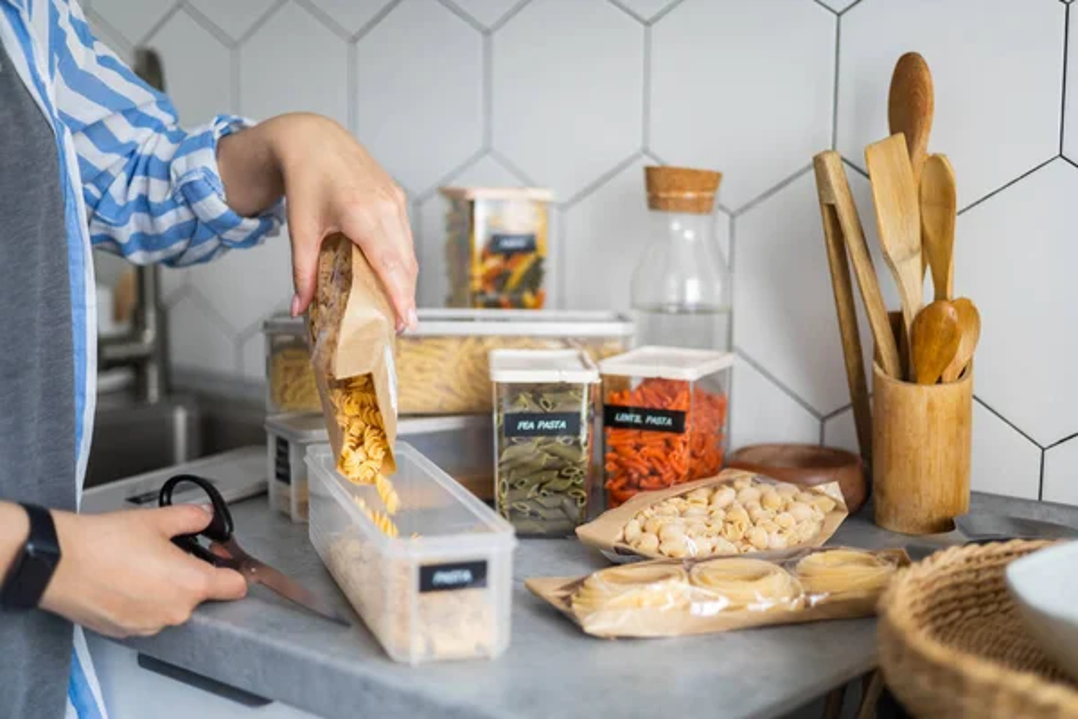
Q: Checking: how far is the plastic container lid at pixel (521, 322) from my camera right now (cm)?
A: Roughly 169.3 cm from the viewpoint.
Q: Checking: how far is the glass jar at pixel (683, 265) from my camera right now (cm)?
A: Roughly 176.2 cm from the viewpoint.
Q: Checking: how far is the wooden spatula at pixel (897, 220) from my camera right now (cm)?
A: Roughly 156.8 cm from the viewpoint.
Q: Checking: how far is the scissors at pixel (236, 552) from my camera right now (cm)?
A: Roughly 148.9 cm from the viewpoint.
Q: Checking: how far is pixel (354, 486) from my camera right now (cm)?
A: Roughly 147.6 cm from the viewpoint.
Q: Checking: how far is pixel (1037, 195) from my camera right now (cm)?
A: Roughly 161.4 cm from the viewpoint.
